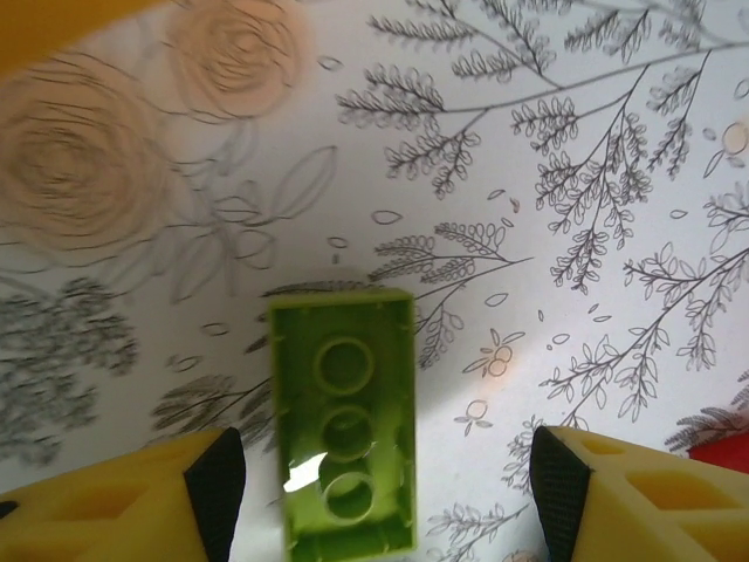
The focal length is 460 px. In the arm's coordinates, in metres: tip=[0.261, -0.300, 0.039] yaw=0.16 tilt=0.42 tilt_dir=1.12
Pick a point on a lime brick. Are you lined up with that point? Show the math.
Lime brick: at (344, 427)
Where the gripper would land: (373, 424)
Gap right in the picture: about -0.007 m
Gap up in the picture: about 0.000 m
Picture right, in the arm's axes = (cos(yaw), sin(yaw)) = (cos(0.16), sin(0.16)) = (0.987, 0.159)
Picture up, in the arm's axes = (-sin(yaw), cos(yaw)) = (-0.159, 0.987)
Move = gap right * picture right + gap up * picture up = -0.007 * (0.987, 0.159) + 0.000 * (-0.159, 0.987) = (-0.007, -0.001) m
Target = tip + move = (0.261, -0.300) + (-0.007, -0.001) = (0.254, -0.301) m
Distance to move = sqrt((-0.007)^2 + (-0.001)^2) = 0.007 m
Lined up (within 0.02 m)? 0.007 < 0.02, so yes
